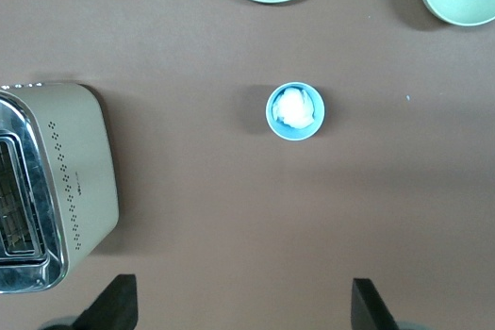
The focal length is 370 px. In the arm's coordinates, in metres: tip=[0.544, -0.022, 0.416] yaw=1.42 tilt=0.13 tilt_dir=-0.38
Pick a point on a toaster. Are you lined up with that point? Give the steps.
Toaster: at (40, 173)
Going straight down, the gripper lands at: (268, 141)
Gap right in the picture ~ -0.257 m
Gap up in the picture ~ -0.002 m
Picture right, in the arm's axes = (cos(yaw), sin(yaw)) = (cos(1.42), sin(1.42)) = (0.150, 0.989)
Picture up, in the arm's axes = (-sin(yaw), cos(yaw)) = (-0.989, 0.150)
Move = gap right * picture right + gap up * picture up = -0.257 * (0.150, 0.989) + (-0.002) * (-0.989, 0.150) = (-0.037, -0.254) m
New position = tip + move = (0.544, -0.022) + (-0.037, -0.254) = (0.507, -0.276) m
Distance to move = sqrt((-0.037)**2 + (-0.254)**2) = 0.257 m
Lined up (within 0.02 m)? 0.257 >= 0.02, so no
